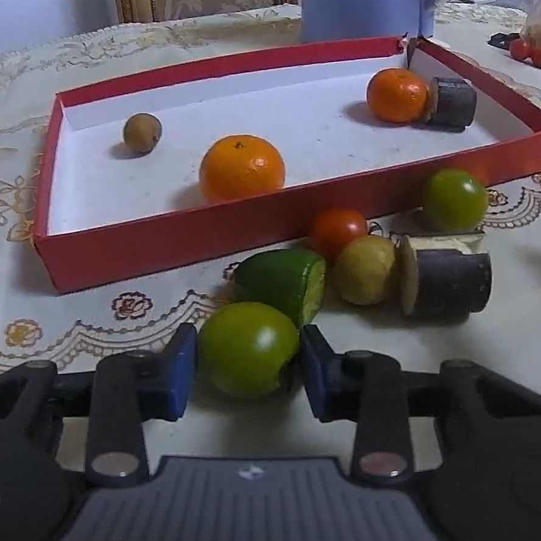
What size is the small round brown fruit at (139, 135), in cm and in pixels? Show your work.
Actual size: about 2.5 cm
Endpoints: (131, 150), (151, 115)
Size in the image = sqrt((151 - 131)^2 + (150 - 115)^2) = 40 px
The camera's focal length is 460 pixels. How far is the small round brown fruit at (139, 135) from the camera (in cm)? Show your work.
Distance = focal length * actual size / size in the image = 460 * 2.5 / 40 = 28.8 cm
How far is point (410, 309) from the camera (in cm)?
16.2
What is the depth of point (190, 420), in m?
0.144
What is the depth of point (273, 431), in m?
0.138
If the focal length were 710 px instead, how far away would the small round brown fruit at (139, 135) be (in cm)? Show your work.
Distance = focal length * actual size / size in the image = 710 * 2.5 / 40 = 44.4 cm
